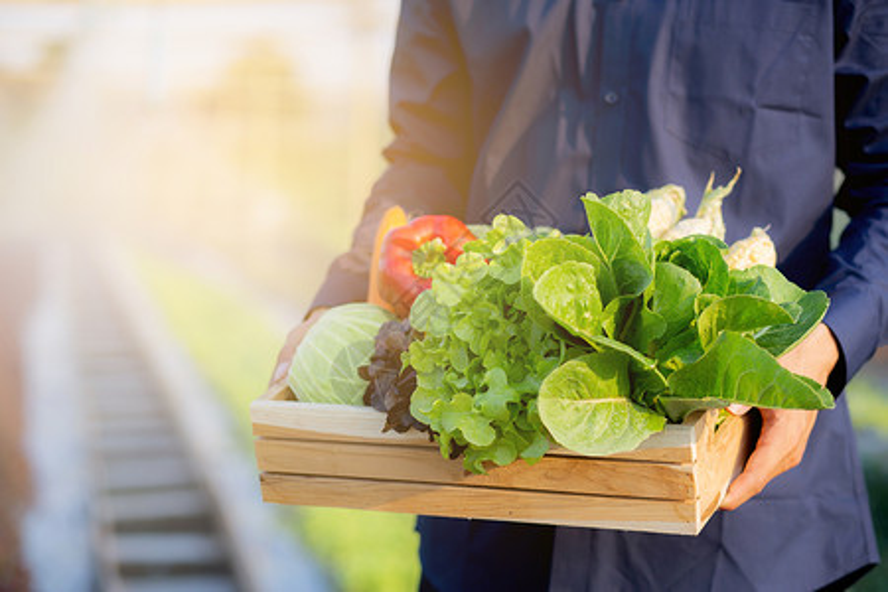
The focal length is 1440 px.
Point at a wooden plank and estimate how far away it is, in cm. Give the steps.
Location: (373, 429)
Endpoints: (251, 417), (693, 444)
Apparent size = √((693 − 251)² + (444 − 417)²) = 443 px
True size ≈ 36.5 cm
Distance from the camera = focal length × true size / apparent size = 1440 × 36.5 / 443 = 118.6 cm
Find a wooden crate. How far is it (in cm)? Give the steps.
Location: (504, 492)
Endpoints: (259, 456), (725, 488)
Apparent size = √((725 − 259)² + (488 − 456)²) = 467 px
True size ≈ 37.5 cm
Distance from the camera = focal length × true size / apparent size = 1440 × 37.5 / 467 = 115.6 cm
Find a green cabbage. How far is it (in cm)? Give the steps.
Location: (336, 354)
Endpoints: (306, 401), (370, 304)
Apparent size = √((370 − 306)² + (401 − 304)²) = 116 px
True size ≈ 10.1 cm
Distance from the camera = focal length × true size / apparent size = 1440 × 10.1 / 116 = 125.4 cm
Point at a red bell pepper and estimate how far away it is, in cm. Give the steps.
Location: (417, 257)
Endpoints: (383, 296), (452, 218)
Apparent size = √((452 − 383)² + (296 − 218)²) = 104 px
True size ≈ 9.6 cm
Distance from the camera = focal length × true size / apparent size = 1440 × 9.6 / 104 = 132.9 cm
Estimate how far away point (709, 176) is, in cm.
135.5
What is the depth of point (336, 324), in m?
1.301
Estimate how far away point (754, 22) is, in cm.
132.0
